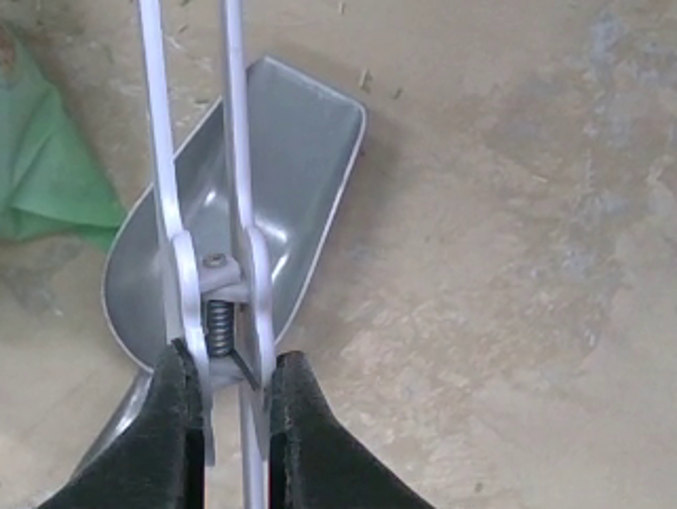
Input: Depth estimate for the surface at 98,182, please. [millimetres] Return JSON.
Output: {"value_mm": 367}
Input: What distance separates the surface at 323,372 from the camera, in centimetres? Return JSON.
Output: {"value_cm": 37.2}
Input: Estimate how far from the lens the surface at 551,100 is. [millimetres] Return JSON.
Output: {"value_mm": 374}
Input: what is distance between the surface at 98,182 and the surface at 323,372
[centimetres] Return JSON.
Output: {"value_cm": 13.3}
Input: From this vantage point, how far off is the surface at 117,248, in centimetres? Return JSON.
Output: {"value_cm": 33.8}
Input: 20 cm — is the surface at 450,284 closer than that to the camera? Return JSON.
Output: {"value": false}
